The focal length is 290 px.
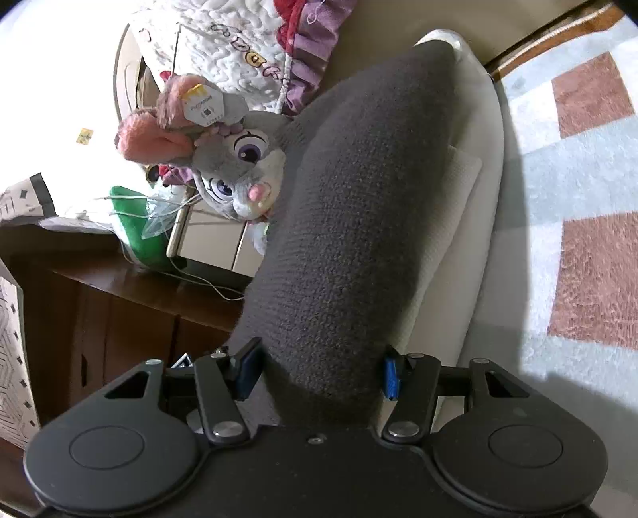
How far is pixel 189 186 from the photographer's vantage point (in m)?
0.63

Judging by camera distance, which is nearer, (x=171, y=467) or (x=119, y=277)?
(x=171, y=467)

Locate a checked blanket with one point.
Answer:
[578,199]

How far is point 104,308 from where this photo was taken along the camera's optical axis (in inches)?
16.45

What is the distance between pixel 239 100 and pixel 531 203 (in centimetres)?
36.6

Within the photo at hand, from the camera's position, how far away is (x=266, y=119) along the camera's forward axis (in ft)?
1.51

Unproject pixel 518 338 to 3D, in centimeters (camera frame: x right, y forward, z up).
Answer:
(12.9, 14.9, -4.0)

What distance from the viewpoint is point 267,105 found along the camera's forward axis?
47.0 cm

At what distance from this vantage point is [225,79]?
0.41 meters

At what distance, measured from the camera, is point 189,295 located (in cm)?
59.8

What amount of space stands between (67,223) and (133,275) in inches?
8.54

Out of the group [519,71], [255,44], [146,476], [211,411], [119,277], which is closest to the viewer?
[146,476]

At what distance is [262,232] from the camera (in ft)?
1.67

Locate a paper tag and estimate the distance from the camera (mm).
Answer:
(203, 106), 338 mm

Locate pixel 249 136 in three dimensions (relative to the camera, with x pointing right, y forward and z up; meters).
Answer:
(-0.106, 0.447, 0.231)

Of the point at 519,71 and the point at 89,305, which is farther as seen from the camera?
the point at 89,305

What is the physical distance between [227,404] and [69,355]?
22.47 inches

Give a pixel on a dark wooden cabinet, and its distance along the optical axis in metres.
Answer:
[120, 311], 0.426 metres

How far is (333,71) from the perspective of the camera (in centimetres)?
34.2

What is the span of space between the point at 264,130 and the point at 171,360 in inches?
16.75
